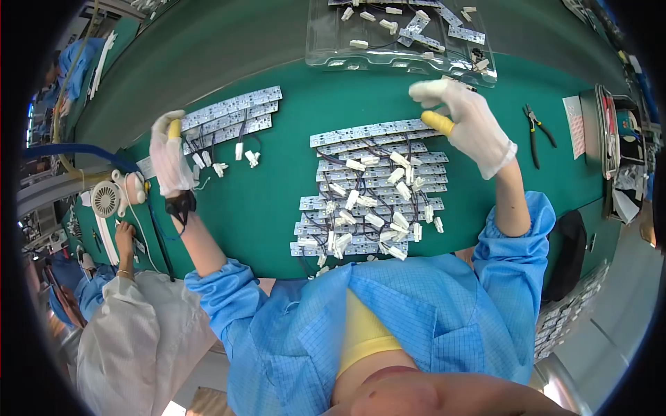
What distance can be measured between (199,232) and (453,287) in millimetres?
375

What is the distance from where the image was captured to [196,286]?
28.2 centimetres

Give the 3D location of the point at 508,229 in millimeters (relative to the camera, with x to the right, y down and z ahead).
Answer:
(259, 44, 261)

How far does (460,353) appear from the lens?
13.8 centimetres

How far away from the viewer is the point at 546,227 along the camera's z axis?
0.235 metres

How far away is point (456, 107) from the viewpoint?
0.630 feet

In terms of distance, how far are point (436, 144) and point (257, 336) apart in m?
0.382

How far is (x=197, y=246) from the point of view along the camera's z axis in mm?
280

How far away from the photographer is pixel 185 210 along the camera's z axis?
24.1 cm

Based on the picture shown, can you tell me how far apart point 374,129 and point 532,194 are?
0.330 metres

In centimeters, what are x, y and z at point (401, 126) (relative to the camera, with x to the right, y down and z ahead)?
(8.3, -10.9, 28.7)

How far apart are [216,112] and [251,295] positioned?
28.9 centimetres

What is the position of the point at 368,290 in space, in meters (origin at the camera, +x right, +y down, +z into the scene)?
(0.028, 0.101, 0.226)

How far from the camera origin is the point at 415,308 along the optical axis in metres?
0.193

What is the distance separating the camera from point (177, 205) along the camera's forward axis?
0.227 m

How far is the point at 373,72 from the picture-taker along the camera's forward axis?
28.9cm
